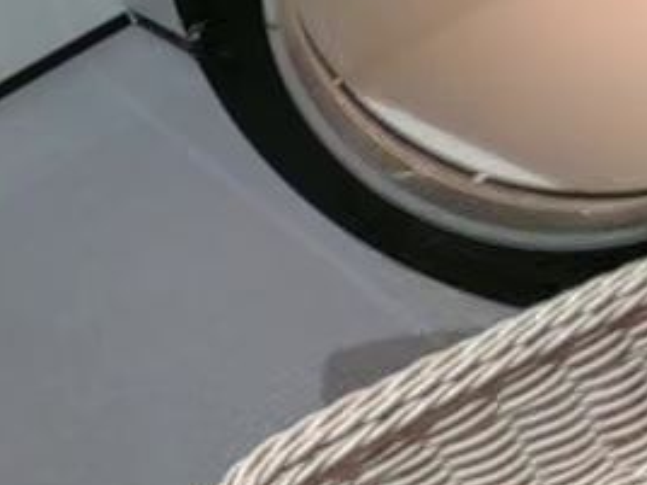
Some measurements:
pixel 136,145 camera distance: 1.416 m
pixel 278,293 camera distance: 1.034 m
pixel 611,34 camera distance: 0.419 m
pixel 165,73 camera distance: 1.594 m
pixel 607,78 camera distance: 0.429 m
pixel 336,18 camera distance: 0.455 m
